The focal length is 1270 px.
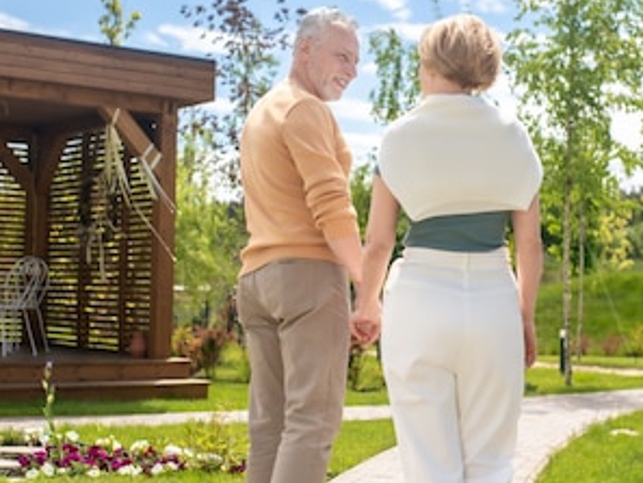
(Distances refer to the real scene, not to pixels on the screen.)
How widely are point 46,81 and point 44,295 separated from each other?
3.86 m

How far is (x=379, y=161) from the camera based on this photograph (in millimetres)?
3664

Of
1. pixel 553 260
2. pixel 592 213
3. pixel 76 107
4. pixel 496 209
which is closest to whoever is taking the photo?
pixel 496 209

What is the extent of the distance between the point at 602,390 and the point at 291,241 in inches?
477

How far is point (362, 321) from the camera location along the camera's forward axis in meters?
3.72

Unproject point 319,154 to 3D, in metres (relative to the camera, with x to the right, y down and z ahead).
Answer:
(-0.01, -0.26, 3.89)

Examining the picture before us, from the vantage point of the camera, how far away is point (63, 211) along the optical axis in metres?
16.6

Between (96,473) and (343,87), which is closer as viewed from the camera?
(343,87)

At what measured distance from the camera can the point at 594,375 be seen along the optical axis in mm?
18049

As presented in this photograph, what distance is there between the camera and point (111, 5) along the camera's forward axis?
1174 inches

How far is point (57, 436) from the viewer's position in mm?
7800

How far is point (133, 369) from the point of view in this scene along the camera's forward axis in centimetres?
1322

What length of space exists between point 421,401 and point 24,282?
13209 millimetres

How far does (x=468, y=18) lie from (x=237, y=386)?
11.9 meters

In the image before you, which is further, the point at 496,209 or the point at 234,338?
the point at 234,338

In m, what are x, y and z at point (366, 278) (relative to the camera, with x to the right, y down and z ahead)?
(0.13, 0.11, 3.64)

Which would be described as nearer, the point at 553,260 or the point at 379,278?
the point at 379,278

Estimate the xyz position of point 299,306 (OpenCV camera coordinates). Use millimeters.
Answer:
(-66, 200, 3906)

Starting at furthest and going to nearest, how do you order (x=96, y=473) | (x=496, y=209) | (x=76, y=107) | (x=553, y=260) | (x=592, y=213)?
(x=553, y=260) > (x=592, y=213) > (x=76, y=107) > (x=96, y=473) > (x=496, y=209)

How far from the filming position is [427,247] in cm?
360

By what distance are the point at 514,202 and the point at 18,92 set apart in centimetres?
1008

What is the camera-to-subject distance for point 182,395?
13270mm

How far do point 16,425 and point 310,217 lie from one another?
6882mm
